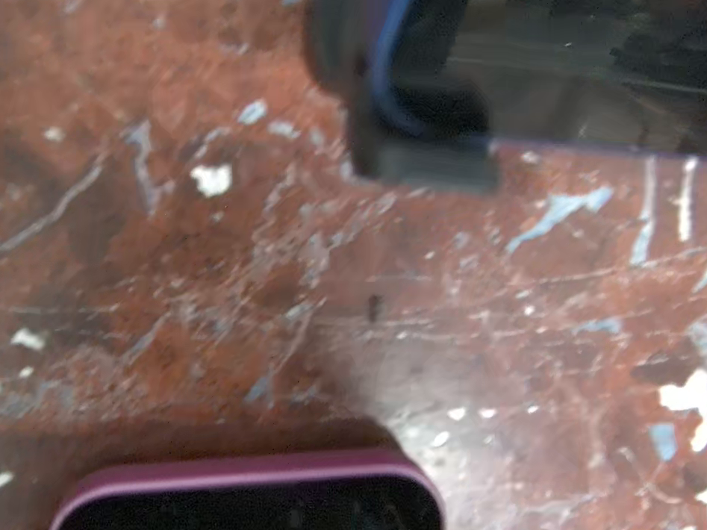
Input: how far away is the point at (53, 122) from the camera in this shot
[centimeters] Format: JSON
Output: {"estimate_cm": 7.6}
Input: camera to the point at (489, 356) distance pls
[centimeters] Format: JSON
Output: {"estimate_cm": 10.7}
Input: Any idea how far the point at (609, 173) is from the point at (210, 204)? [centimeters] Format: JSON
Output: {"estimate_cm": 7.6}
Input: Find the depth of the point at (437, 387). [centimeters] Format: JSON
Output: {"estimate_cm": 10.4}
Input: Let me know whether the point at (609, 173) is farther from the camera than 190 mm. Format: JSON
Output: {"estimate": false}
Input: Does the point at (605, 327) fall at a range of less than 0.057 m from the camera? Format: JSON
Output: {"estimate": false}
